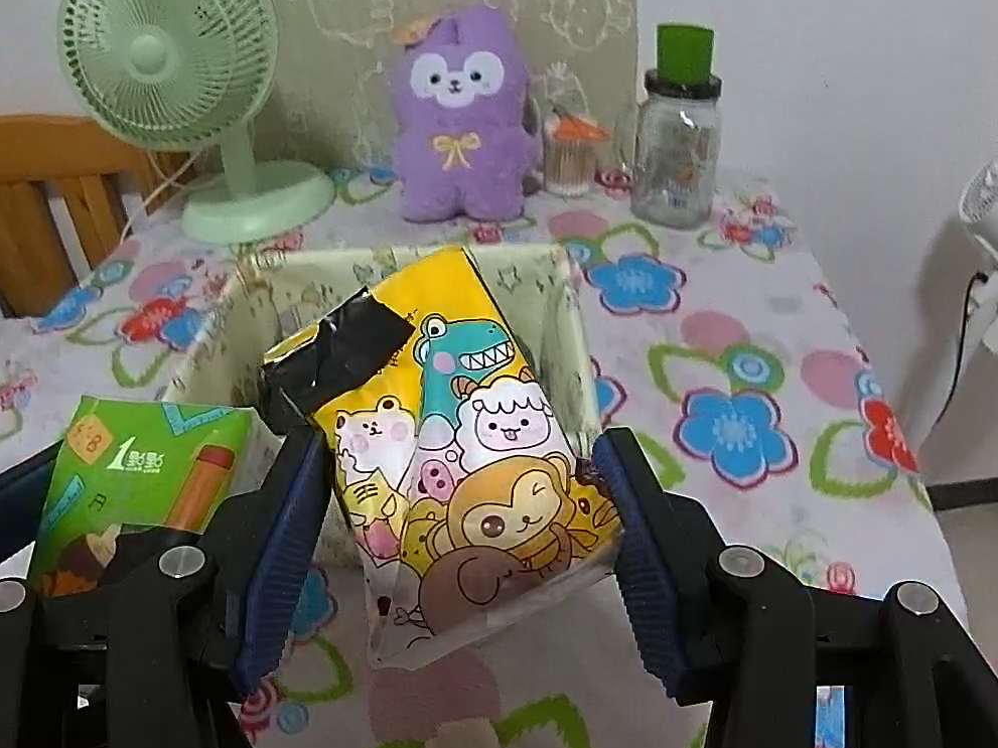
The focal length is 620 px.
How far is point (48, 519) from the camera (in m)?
0.110
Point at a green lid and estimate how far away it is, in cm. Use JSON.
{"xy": [681, 42], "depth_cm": 48.1}
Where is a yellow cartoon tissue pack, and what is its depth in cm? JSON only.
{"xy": [468, 501], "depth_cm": 9.8}
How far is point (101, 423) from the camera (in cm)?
12.5
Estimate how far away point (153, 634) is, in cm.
6.0
